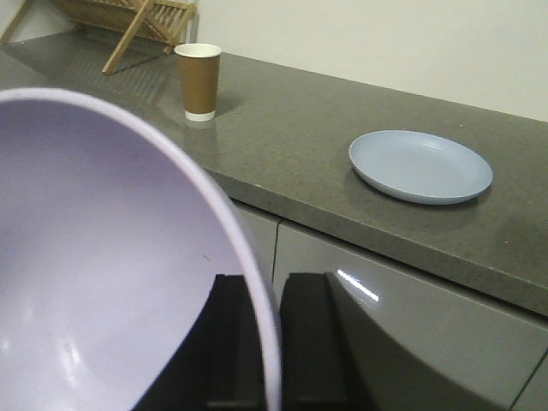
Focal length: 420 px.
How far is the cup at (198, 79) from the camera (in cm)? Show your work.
Physical size ≈ 15.2 cm
Opposite edges: (198, 43), (198, 121)
Size in pixels = 121 − 43 = 78 px
Distance from the camera = focal length × physical size ÷ size in pixels = 420 × 15.2 ÷ 78 = 81.8 cm
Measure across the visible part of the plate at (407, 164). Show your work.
Physical size ≈ 21.6 cm
Opposite edges: (349, 152), (490, 183)
Size in pixels = √((490 − 349)² + (183 − 152)²) = 144 px
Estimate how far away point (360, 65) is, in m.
1.09
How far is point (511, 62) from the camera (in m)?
0.92
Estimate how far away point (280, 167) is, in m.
0.70
